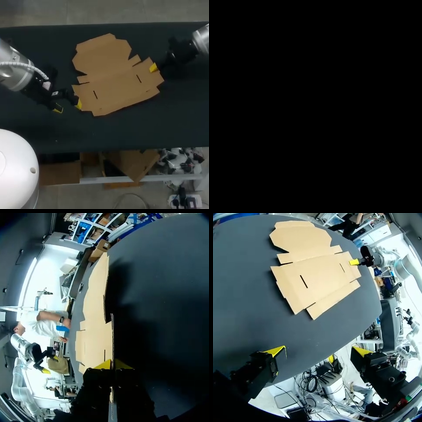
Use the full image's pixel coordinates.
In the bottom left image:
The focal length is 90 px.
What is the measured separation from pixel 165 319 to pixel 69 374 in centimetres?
302.4

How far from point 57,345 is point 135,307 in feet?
10.938

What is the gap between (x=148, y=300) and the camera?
133mm

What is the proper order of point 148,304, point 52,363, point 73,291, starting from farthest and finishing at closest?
point 52,363
point 73,291
point 148,304

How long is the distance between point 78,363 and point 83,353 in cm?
10.5

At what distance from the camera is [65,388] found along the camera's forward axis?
8.196 feet

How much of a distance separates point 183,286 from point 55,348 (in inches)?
136.57

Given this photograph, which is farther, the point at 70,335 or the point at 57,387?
the point at 57,387

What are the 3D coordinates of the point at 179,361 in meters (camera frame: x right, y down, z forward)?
(0.085, 0.049, 0.069)

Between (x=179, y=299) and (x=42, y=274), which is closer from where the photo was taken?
(x=179, y=299)

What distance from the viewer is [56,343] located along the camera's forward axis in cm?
281.9

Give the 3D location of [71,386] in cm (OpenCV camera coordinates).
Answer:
(-128.5, 245.5, 249.9)

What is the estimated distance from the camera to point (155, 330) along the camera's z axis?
0.111m

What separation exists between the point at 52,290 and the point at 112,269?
3.175 metres

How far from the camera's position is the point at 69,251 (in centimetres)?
264.1

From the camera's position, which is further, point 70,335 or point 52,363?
point 52,363

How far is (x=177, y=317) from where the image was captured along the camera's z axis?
85mm

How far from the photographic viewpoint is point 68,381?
2.429m

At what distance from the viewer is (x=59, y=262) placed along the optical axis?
2631mm

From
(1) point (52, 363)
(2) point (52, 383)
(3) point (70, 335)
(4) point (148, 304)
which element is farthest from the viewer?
(2) point (52, 383)

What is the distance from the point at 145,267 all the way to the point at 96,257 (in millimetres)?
2037

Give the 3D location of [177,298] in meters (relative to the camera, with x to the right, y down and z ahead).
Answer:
(0.093, -0.026, 0.089)

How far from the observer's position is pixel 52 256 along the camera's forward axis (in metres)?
2.437
